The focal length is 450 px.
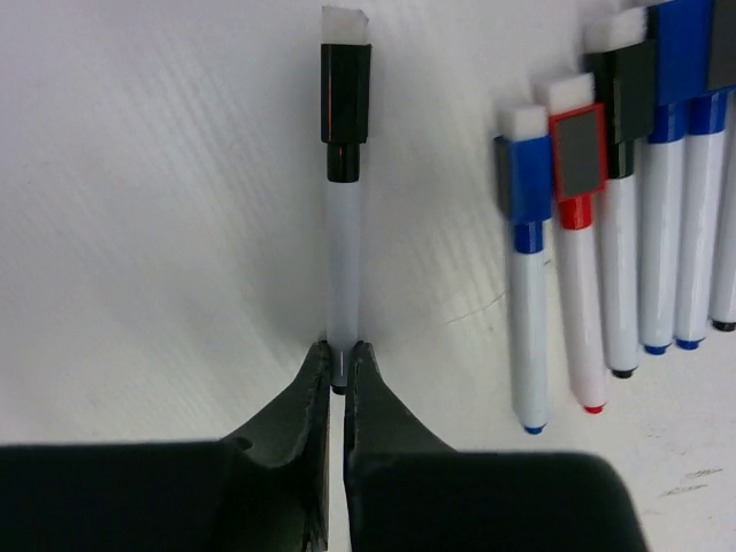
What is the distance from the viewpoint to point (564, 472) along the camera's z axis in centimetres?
3.3

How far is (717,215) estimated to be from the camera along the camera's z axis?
13.8 centimetres

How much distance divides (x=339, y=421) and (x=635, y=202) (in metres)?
0.11

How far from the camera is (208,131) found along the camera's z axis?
0.409 ft

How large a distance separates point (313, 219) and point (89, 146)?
6.6 cm

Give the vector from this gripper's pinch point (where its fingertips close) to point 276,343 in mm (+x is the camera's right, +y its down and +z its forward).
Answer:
(-25, -3, 3)

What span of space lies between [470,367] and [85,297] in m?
0.13

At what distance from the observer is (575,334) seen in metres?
0.15

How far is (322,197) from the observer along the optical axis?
13.3 cm

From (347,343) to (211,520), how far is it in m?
0.11

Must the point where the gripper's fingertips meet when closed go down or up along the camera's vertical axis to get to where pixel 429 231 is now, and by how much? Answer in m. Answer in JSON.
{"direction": "up", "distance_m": 0.039}

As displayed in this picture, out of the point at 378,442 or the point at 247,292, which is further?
the point at 247,292

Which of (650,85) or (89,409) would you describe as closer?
(650,85)

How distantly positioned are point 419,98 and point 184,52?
0.06 meters

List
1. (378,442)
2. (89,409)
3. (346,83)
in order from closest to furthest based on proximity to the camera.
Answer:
(378,442)
(346,83)
(89,409)

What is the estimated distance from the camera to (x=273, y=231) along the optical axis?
13.6cm

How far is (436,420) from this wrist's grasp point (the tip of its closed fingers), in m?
0.04

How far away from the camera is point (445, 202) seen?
13.4cm

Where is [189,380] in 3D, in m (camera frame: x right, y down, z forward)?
(-0.065, 0.035, 0.156)

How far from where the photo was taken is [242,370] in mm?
155

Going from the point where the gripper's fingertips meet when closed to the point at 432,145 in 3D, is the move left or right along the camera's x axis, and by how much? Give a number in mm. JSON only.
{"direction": "right", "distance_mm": 25}

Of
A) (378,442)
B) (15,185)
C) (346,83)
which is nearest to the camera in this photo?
(378,442)

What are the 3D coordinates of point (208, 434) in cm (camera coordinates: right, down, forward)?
(-6.2, 5.7, 16.5)

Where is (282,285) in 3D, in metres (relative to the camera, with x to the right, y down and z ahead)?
(-0.030, 0.002, 0.143)

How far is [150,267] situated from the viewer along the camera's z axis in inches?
5.48

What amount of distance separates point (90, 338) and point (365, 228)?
99mm
